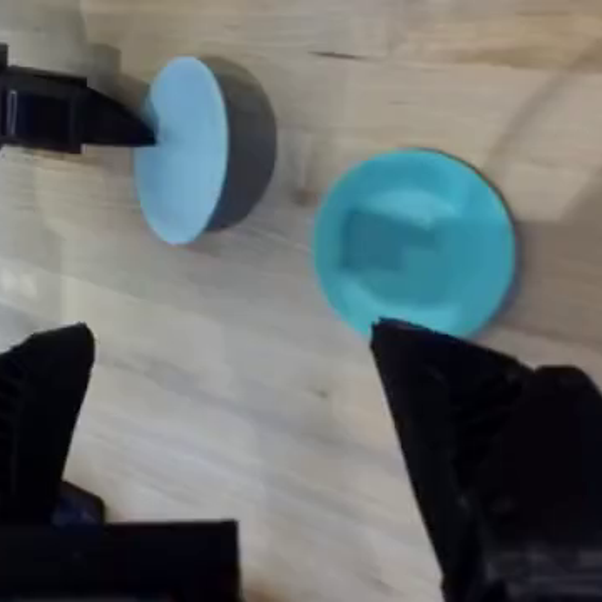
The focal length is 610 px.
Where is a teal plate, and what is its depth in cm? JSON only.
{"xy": [415, 249], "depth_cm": 35.3}
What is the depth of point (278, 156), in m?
0.39
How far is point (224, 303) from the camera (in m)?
0.43
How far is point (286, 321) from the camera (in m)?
0.41
